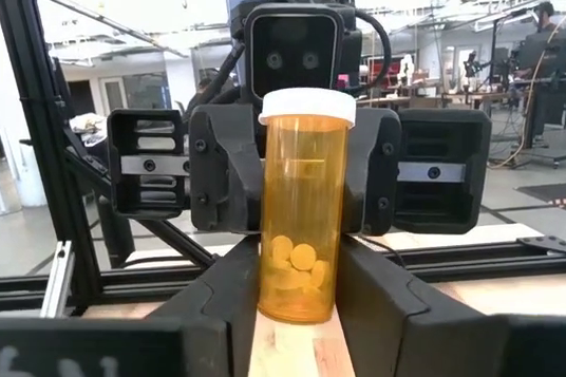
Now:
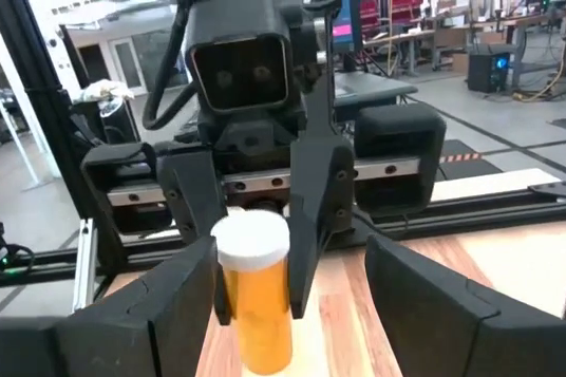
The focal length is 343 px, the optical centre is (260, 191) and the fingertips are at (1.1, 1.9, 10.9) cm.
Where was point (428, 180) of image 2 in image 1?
[475, 187]
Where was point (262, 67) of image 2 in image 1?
[312, 54]
